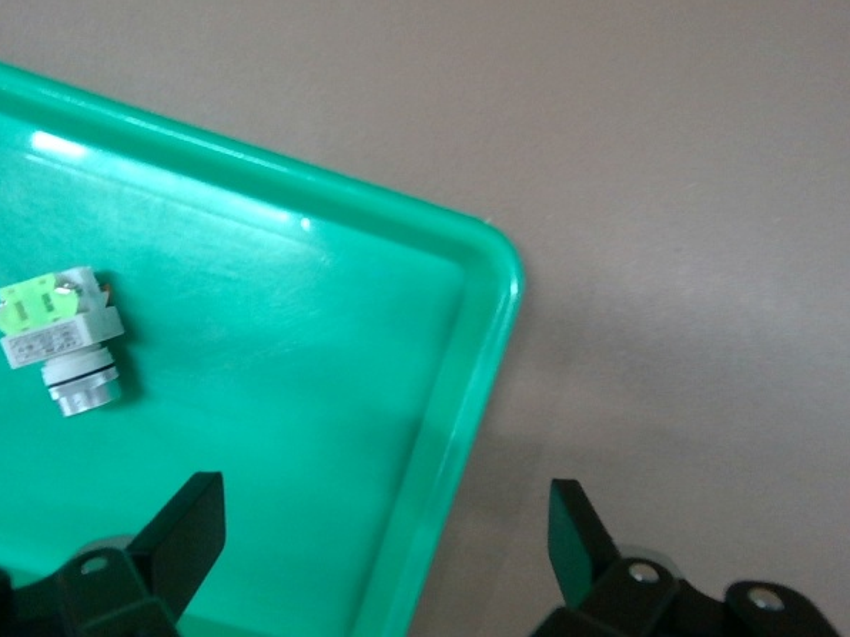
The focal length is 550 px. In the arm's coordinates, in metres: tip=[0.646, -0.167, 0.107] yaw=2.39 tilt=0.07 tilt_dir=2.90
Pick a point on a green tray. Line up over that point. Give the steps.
Green tray: pixel (432, 423)
Spot straight below the gripper: (389, 415)
Gap right in the picture ~ 0.020 m
Gap up in the picture ~ -0.003 m
Picture right, in the arm's axes = (cos(yaw), sin(yaw)) = (cos(2.39), sin(2.39)) = (-0.731, 0.683)
Picture up, in the arm's axes = (-sin(yaw), cos(yaw)) = (-0.683, -0.731)
Move = gap right * picture right + gap up * picture up = 0.020 * (-0.731, 0.683) + (-0.003) * (-0.683, -0.731) = (-0.013, 0.016) m
Target = tip + move = (0.646, -0.167) + (-0.013, 0.016) = (0.633, -0.151) m
Distance to move = sqrt((-0.013)**2 + 0.016**2) = 0.021 m
Lined up before the move (within 0.02 m)? 0.021 >= 0.02, so no
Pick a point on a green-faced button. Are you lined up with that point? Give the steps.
Green-faced button: pixel (59, 341)
Spot straight below the gripper: (389, 415)
Gap right in the picture ~ -0.139 m
Gap up in the picture ~ 0.044 m
Picture right, in the arm's axes = (cos(yaw), sin(yaw)) = (cos(2.39), sin(2.39)) = (-0.731, 0.683)
Picture up, in the arm's axes = (-sin(yaw), cos(yaw)) = (-0.683, -0.731)
Move = gap right * picture right + gap up * picture up = -0.139 * (-0.731, 0.683) + 0.044 * (-0.683, -0.731) = (0.072, -0.127) m
Target = tip + move = (0.646, -0.167) + (0.072, -0.127) = (0.718, -0.294) m
Distance to move = sqrt(0.072**2 + (-0.127)**2) = 0.146 m
Lined up (within 0.02 m)? 0.146 >= 0.02, so no
